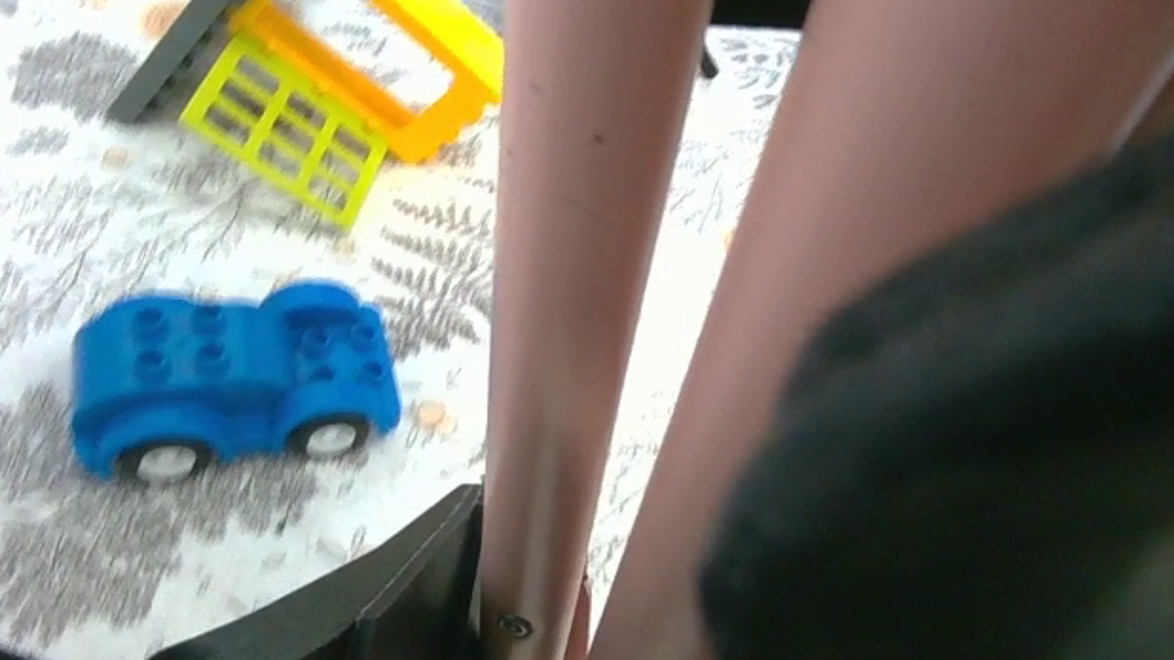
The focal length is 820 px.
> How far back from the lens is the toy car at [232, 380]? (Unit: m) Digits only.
0.244
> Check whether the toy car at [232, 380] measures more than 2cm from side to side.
Yes
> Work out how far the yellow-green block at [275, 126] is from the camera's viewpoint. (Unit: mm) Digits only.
322
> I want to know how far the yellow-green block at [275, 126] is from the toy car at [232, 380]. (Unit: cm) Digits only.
12.7
